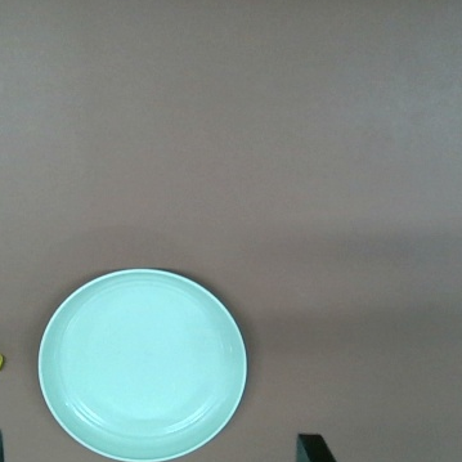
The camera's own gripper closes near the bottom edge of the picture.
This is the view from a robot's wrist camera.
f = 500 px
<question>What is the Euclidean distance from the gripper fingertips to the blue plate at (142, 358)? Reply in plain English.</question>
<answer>The Euclidean distance from the gripper fingertips to the blue plate is 335 millimetres.</answer>
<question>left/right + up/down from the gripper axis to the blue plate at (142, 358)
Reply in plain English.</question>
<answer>In the end effector's frame, pointing the fingers straight at the blue plate at (142, 358) calls for a shift of 31 millimetres left and 73 millimetres down.</answer>
